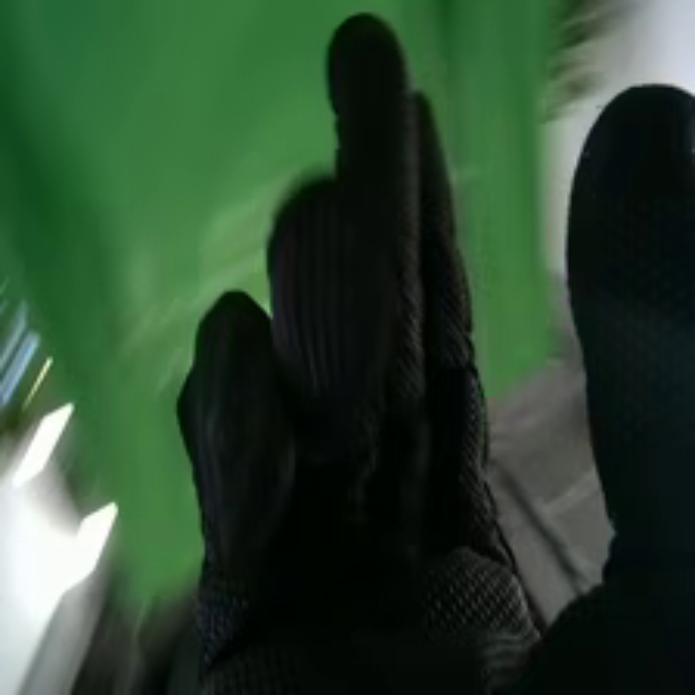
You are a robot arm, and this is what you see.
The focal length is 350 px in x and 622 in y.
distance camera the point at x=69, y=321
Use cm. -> 110 cm
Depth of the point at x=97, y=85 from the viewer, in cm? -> 102 cm
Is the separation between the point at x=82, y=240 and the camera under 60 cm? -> no
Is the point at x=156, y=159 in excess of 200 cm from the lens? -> no
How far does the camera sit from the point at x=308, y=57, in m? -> 1.14 m
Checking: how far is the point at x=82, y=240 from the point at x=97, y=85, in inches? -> 11 in
